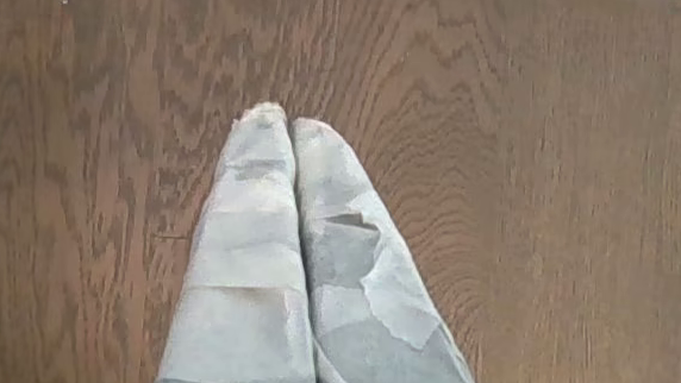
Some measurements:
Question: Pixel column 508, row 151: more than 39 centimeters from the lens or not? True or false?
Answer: true

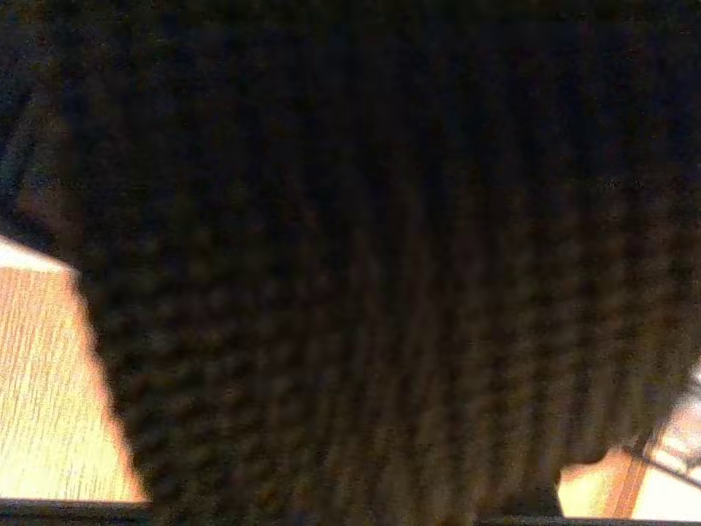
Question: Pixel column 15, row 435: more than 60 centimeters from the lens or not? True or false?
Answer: false

